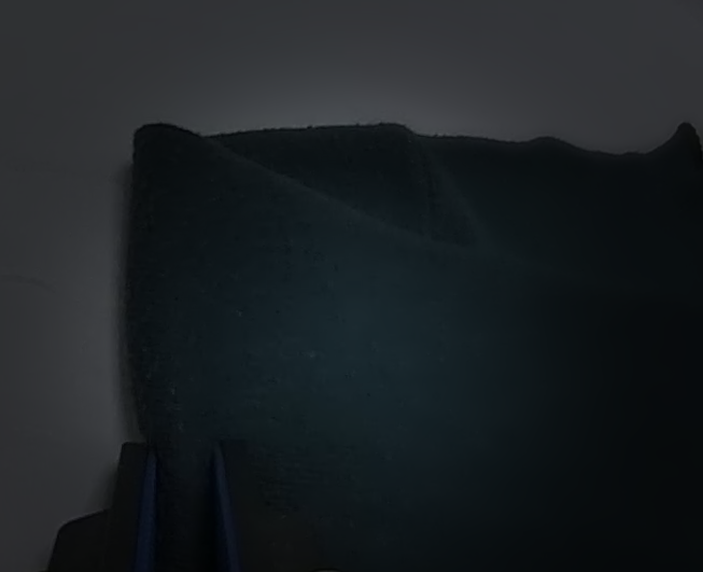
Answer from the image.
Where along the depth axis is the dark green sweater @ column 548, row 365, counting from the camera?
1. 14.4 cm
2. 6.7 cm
1
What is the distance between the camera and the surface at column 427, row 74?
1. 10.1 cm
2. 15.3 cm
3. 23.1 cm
3
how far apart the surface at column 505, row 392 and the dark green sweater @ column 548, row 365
1.6 cm
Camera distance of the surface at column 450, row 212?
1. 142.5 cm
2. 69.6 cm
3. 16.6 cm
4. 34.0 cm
3
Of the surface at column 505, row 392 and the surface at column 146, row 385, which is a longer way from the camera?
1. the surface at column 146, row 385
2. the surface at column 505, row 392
2
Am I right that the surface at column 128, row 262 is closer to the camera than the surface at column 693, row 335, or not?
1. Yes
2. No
1
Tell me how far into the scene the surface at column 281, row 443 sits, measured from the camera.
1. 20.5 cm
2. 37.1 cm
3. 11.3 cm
3
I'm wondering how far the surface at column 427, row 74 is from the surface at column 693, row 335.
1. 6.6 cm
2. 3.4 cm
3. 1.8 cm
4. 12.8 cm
4
